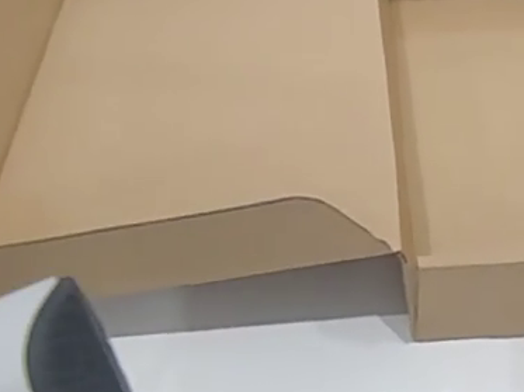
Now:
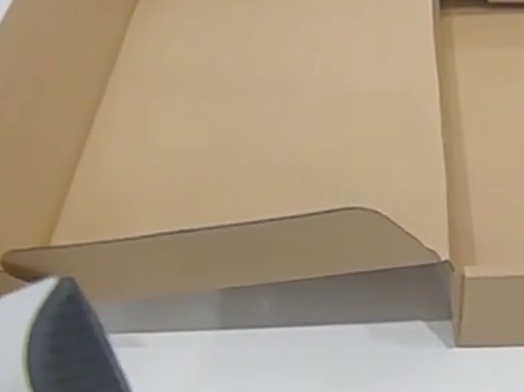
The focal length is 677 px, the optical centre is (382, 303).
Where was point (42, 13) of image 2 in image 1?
out of view
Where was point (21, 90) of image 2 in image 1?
out of view
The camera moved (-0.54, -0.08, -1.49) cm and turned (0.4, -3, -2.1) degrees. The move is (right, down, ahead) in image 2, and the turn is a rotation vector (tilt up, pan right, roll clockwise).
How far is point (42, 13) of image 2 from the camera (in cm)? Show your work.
Match in image 1: out of view, so can't triangulate
Estimated depth ≈ 38.9 cm
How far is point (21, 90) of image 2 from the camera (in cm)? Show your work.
Match in image 1: out of view, so can't triangulate
Estimated depth ≈ 36.2 cm
